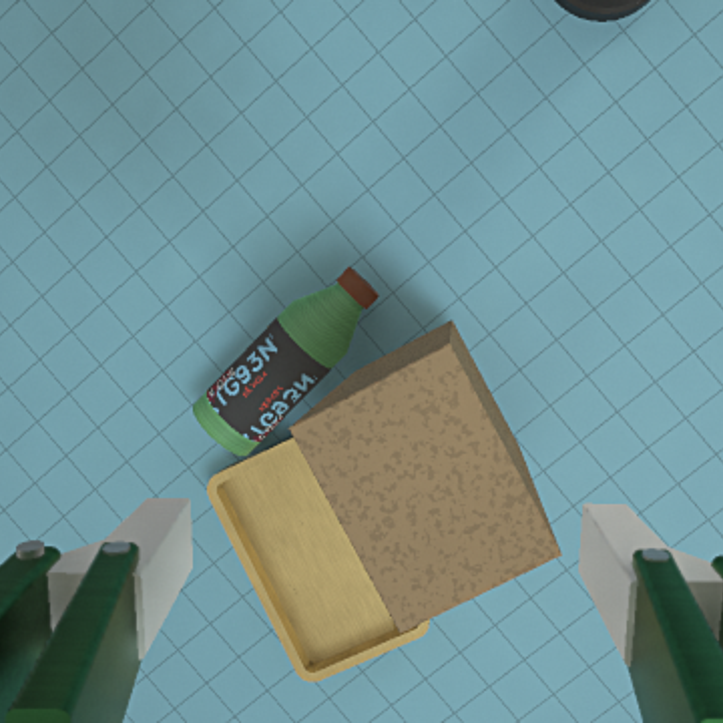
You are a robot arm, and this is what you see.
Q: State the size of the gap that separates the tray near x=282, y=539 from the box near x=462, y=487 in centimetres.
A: 2.9 cm
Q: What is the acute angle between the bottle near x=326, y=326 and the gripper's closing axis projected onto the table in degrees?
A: 46°
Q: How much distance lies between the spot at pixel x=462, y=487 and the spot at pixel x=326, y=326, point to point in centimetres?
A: 22.6 cm
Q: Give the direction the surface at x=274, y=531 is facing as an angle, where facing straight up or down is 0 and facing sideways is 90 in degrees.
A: 0°
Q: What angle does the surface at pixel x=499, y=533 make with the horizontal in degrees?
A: 0°
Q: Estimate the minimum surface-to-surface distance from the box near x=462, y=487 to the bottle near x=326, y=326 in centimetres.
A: 1.3 cm
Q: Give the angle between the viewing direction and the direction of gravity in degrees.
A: 8°
